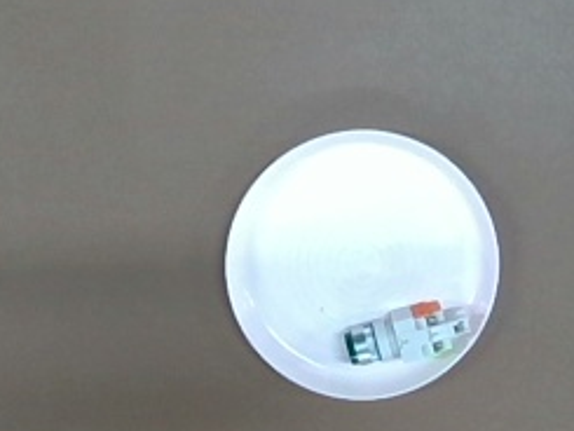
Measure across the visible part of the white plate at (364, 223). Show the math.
Real size: about 18.4 cm
Edge pixels: (267, 360), (457, 170)
Size in pixels = sqrt((457 - 267)^2 + (360 - 170)^2) = 269 px
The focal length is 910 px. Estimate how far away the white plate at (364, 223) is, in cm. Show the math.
Depth = focal length * real size / size in pixels = 910 * 18.4 / 269 = 62.2 cm
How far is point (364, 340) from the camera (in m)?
0.618
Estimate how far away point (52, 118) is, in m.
0.628
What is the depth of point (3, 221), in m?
0.644
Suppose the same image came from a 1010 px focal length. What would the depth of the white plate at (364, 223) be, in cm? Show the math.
Depth = focal length * real size / size in pixels = 1010 * 18.4 / 269 = 69.1 cm
